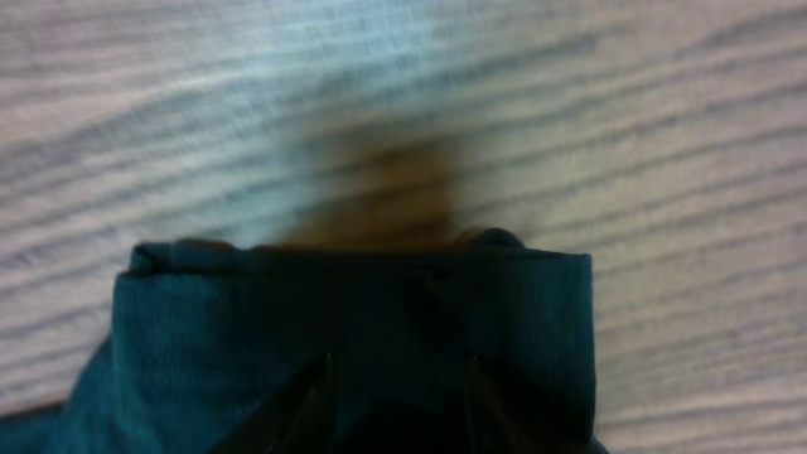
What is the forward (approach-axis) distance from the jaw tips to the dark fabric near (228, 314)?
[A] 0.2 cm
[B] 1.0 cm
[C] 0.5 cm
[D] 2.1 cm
D

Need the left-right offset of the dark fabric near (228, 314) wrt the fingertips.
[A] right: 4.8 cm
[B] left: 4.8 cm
B

